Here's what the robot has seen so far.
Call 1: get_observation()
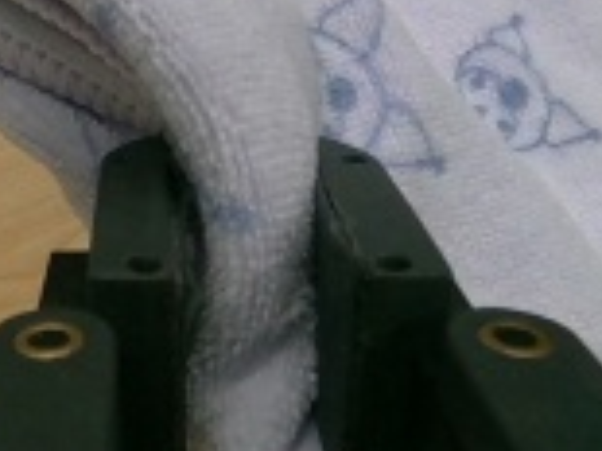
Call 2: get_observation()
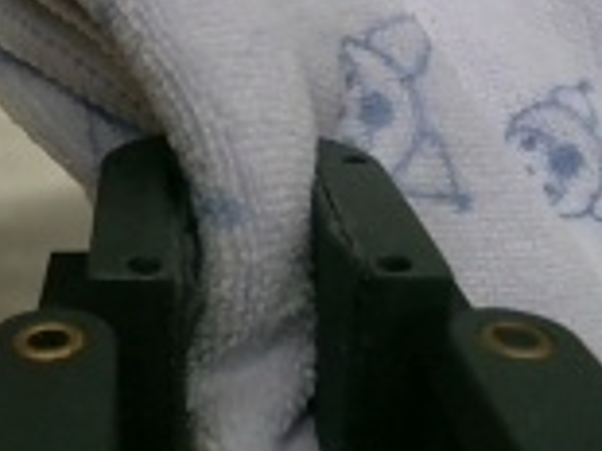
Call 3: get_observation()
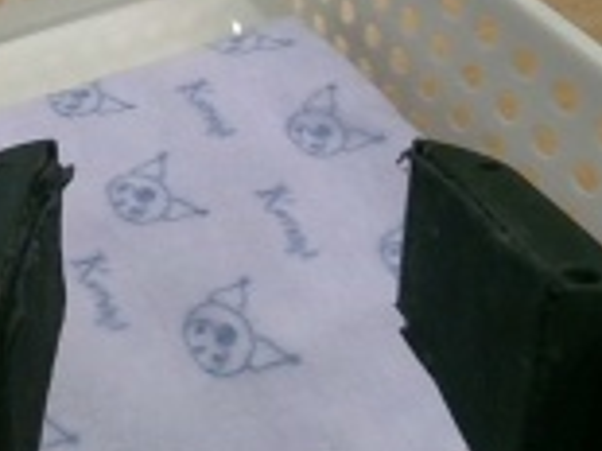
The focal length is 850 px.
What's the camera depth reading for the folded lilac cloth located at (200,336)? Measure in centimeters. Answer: 21.8 cm
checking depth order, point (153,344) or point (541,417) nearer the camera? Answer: Point (541,417)
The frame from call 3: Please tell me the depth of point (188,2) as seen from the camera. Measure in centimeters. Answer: 35.1 cm
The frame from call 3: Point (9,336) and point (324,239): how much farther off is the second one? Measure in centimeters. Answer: 16.6 cm
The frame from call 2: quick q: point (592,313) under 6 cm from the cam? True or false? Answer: False
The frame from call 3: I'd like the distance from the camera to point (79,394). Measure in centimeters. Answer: 20.3 cm
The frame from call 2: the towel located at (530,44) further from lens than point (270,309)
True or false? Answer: True
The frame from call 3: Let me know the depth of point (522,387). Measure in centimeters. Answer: 8.0 cm
